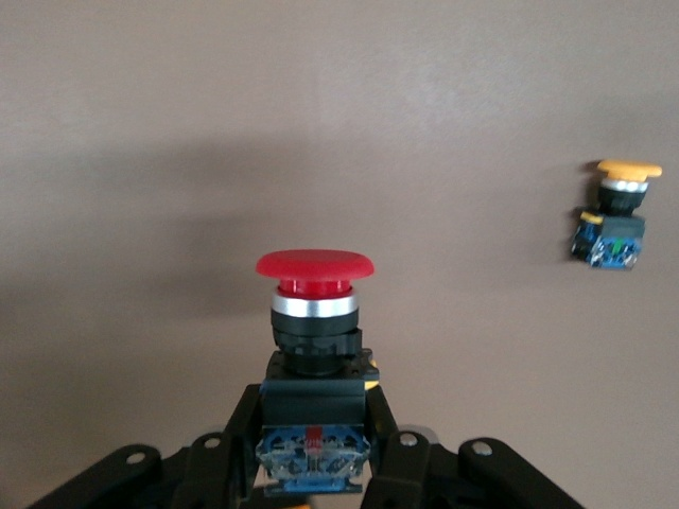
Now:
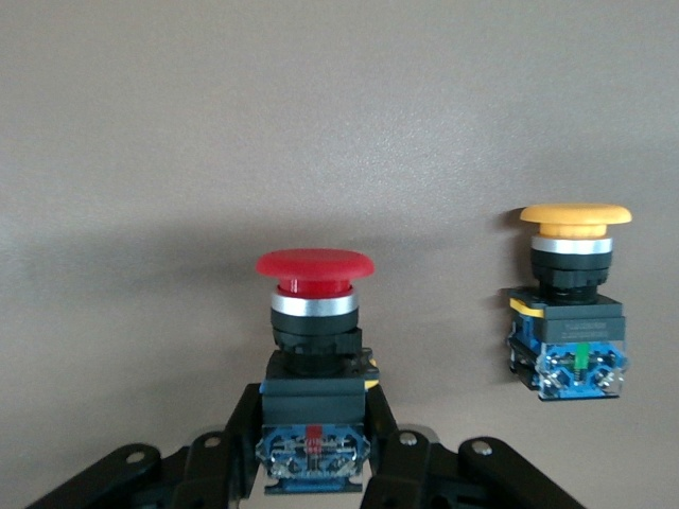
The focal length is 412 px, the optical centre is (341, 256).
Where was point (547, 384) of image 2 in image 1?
[595, 259]
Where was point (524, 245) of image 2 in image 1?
[596, 182]
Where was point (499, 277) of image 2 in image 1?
[575, 200]
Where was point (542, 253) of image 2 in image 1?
[606, 188]
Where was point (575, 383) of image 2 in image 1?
[611, 259]
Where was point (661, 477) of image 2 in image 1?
[640, 322]
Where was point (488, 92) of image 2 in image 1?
[594, 88]
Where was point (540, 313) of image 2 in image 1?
[601, 220]
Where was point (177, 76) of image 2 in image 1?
[414, 60]
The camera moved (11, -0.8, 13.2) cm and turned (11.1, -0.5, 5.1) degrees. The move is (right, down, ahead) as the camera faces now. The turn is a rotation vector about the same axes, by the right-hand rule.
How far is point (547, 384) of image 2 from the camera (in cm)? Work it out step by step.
Same point in image 1: (595, 259)
Lens distortion: small
Corrected for the turn = (595, 259) rotated by (-11.1, 0.5, -5.1) degrees = (607, 317)
Parallax in y = 317 - 384 = -67 px
Pixels from centre = 317 - 256 = 61 px
Depth = (focal length * move down - pixels from centre * move ahead) / parallax = (412 * (-0.8) - 61 * 13.2) / (-67) = (-329.6 - 805.2) / (-67) = -1134.8 / (-67) = 16.9 cm
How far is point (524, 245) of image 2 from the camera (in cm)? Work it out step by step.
Same point in image 1: (596, 182)
Lens distortion: small
Corrected for the turn = (596, 182) rotated by (-11.1, 0.5, -5.1) degrees = (592, 240)
Parallax in x = 592 - 524 = 68 px
Pixels from centre = 592 - 341 = 251 px
Depth = (focal length * move right - pixels from centre * move ahead) / parallax = (412 * 11 - 251 * 13.2) / 68 = (4532 - 3313.2) / 68 = 1218.8 / 68 = 17.9 cm
